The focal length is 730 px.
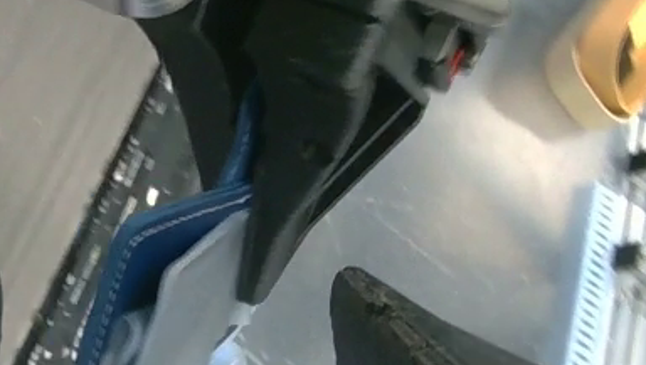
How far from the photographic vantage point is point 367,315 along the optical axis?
117mm

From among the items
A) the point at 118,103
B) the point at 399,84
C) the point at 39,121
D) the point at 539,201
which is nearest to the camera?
the point at 399,84

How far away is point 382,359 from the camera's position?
0.11 meters

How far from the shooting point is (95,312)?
149 mm

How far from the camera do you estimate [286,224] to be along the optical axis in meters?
0.19

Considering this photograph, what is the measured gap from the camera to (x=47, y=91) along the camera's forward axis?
48.9 cm

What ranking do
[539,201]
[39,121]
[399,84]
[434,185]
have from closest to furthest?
[399,84] → [39,121] → [434,185] → [539,201]

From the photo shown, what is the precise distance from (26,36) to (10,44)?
14 mm

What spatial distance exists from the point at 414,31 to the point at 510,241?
0.60 m

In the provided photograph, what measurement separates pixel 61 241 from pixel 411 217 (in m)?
0.32

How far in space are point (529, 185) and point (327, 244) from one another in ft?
0.84

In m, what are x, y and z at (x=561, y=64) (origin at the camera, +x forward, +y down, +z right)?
(0.793, -0.118, 0.233)

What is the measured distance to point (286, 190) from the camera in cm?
18.0

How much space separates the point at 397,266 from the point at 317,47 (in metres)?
0.52

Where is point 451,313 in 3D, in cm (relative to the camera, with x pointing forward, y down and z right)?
(66.5, 11.4, 10.8)

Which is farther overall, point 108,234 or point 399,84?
point 108,234

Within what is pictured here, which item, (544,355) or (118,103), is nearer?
(118,103)

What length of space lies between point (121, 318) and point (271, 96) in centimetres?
5.8

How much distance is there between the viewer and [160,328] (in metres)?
0.16

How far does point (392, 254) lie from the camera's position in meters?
0.64

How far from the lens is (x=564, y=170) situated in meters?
0.80

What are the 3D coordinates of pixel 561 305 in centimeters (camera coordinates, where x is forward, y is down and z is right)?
(75.3, 11.8, 22.2)
